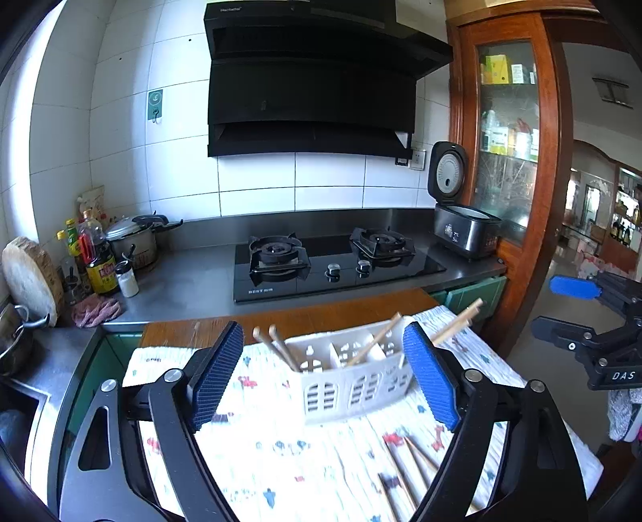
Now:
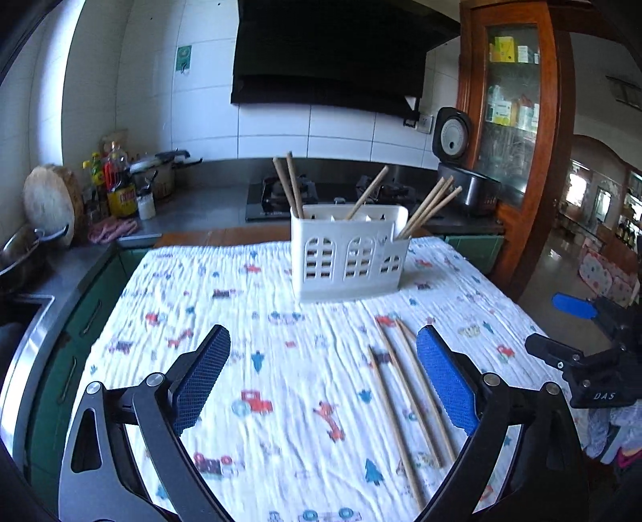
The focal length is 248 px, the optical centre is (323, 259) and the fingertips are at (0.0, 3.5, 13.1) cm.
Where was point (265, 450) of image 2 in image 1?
out of view
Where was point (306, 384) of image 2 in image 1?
[319, 517]
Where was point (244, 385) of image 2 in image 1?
[261, 520]
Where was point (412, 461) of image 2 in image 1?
out of view
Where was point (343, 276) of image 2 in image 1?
[348, 405]
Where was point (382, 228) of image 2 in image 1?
[390, 362]
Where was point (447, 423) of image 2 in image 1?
out of view
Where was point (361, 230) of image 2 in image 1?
[366, 370]
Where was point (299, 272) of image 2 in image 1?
[301, 409]
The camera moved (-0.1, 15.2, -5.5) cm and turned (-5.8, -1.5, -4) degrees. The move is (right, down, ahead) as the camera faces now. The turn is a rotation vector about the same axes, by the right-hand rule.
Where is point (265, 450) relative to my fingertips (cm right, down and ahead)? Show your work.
Match in image 1: out of view, so can't triangulate
Depth by eye ≈ 18.9 cm
Right of the camera ≈ -5.9 cm
Down from the camera ≈ 19.1 cm
Offset = (right, down, depth) − fingertips = (-5.9, 19.1, 18.9) − (0.0, 3.5, 13.1) = (-5.9, 15.6, 5.8) cm
Would the fingertips close on that exact spot? no
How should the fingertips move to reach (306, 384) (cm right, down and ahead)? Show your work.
Match in image 1: (319, 517)
Lens distortion: too large to triangulate
Depth by eye ≈ 26.6 cm
Right of the camera ≈ -2.1 cm
Down from the camera ≈ 14.7 cm
Offset = (right, down, depth) − fingertips = (-2.1, 14.7, 26.6) − (0.0, 3.5, 13.1) = (-2.1, 11.2, 13.5) cm
Would the fingertips close on that exact spot? no
